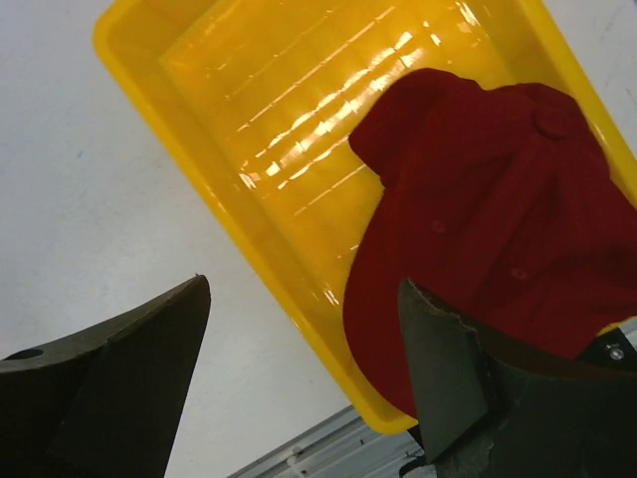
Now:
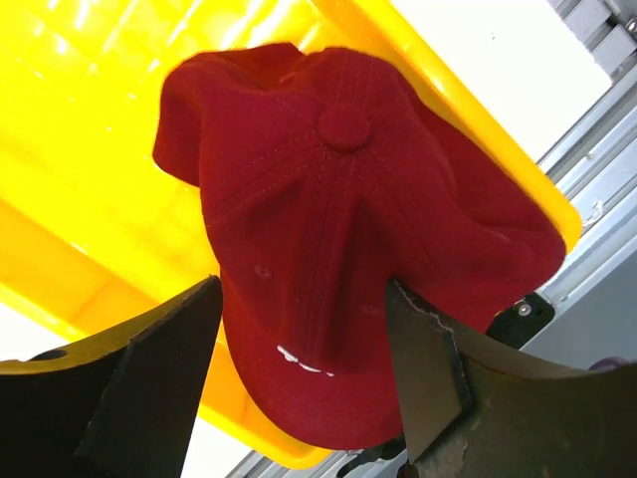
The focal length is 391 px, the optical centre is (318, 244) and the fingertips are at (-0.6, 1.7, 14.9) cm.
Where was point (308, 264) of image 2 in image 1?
[492, 221]
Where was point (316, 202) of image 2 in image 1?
[517, 175]
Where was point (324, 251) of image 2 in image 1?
[510, 213]
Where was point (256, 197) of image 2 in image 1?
[471, 159]
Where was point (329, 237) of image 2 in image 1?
[518, 203]
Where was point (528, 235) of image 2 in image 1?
out of view
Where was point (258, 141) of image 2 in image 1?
[485, 120]
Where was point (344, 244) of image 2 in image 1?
[528, 210]
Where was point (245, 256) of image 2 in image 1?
[428, 211]
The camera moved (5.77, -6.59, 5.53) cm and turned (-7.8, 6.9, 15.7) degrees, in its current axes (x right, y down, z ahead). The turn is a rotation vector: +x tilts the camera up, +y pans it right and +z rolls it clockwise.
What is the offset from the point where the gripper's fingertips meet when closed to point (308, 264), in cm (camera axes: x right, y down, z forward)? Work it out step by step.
Match in image 1: (492, 221)
Lens distortion: small
Without the rotation = (492, 221) rotated by (7.8, -6.9, -15.7) degrees = (423, 130)
Disparity in y = 130 - 264 = -134 px
Pixels from centre = 130 - 244 = -114 px
Depth = (focal length × move down - pixels from centre × move ahead) / disparity = (391 × (-6.59) - (-114) × 5.53) / (-134) = (-2576.69 - (-630.42)) / (-134) = -1946.27 / (-134) = 14.5 cm
Right of the camera = (x - centre x) × depth / focal length = (308 - 318) × 14.5 / 391 = -0.4 cm
Down from the camera = (y - centre y) × depth / focal length = (264 - 244) × 14.5 / 391 = 0.7 cm
Offset = (right, down, depth) - fingertips = (-0.4, 0.7, 14.5) - (-0.6, 1.7, 14.9) = (0.2, -1.0, -0.4) cm
Would the fingertips close on that exact spot? maybe
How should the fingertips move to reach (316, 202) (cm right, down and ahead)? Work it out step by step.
Match in image 1: (517, 175)
Lens distortion: small
Without the rotation = (517, 175) rotated by (7.8, -6.9, -15.7) degrees = (436, 78)
Disparity in y = 78 - 202 = -124 px
Pixels from centre = 78 - 244 = -166 px
Depth = (focal length × move down - pixels from centre × move ahead) / disparity = (391 × (-6.59) - (-166) × 5.53) / (-124) = (-2576.69 - (-917.98)) / (-124) = -1658.71 / (-124) = 13.4 cm
Right of the camera = (x - centre x) × depth / focal length = (316 - 318) × 13.4 / 391 = -0.1 cm
Down from the camera = (y - centre y) × depth / focal length = (202 - 244) × 13.4 / 391 = -1.4 cm
Offset = (right, down, depth) - fingertips = (-0.1, -1.4, 13.4) - (-0.6, 1.7, 14.9) = (0.5, -3.1, -1.5) cm
Would the fingertips close on that exact spot? no
